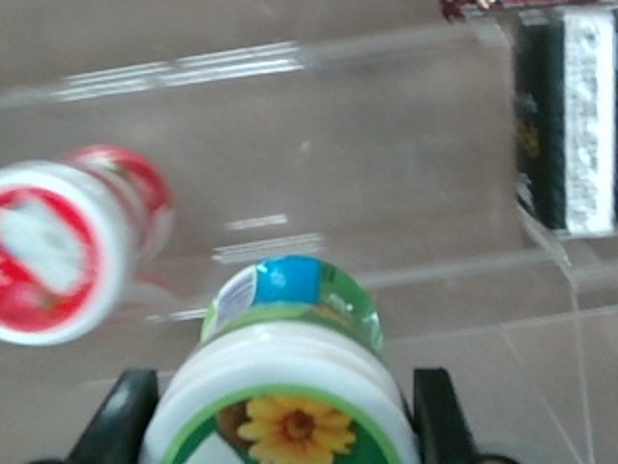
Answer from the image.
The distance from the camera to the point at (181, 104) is 38.5 centimetres.
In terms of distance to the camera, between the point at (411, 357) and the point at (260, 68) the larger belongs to the point at (260, 68).
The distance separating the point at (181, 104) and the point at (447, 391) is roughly 28.1 centimetres.
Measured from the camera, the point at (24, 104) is 39.0 centimetres away.
